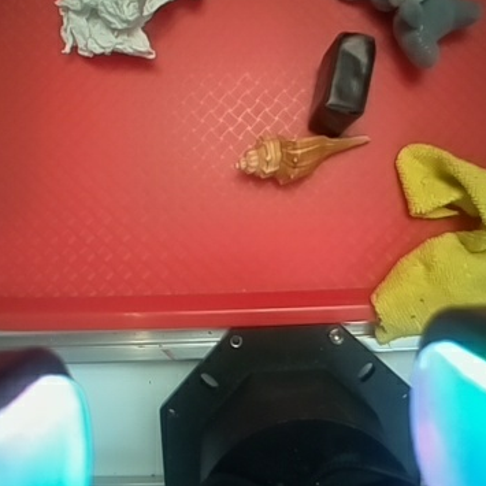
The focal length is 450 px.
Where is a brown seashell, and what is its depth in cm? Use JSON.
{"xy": [293, 155], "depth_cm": 26.3}
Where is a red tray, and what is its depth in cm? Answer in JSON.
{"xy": [73, 237], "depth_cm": 27.7}
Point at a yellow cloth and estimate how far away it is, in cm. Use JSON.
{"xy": [462, 240], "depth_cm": 26.6}
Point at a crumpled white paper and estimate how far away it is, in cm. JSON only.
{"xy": [119, 11], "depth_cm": 26.8}
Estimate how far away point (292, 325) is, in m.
0.260
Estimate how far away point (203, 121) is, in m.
0.282
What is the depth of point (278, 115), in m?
0.283
